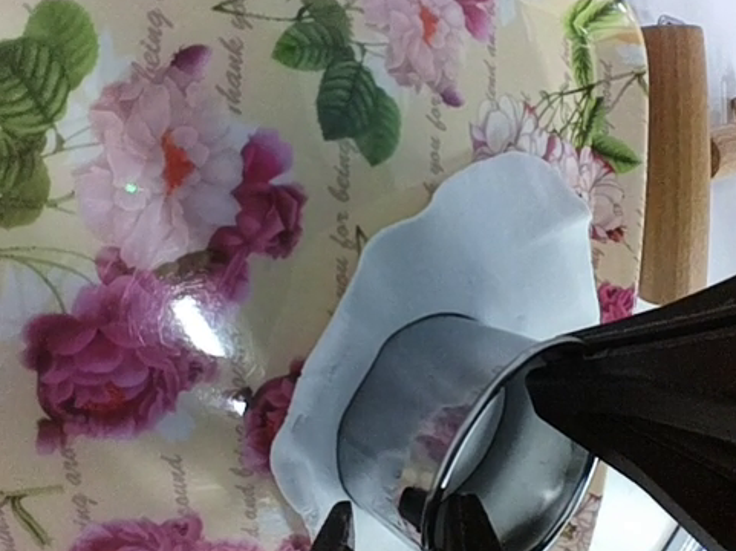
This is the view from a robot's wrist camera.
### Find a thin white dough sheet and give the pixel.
<491, 248>

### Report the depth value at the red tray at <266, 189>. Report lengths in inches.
Not in view.

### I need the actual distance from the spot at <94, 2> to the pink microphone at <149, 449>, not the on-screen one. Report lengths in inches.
Not in this picture.

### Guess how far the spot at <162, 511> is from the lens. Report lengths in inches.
3.5 inches.

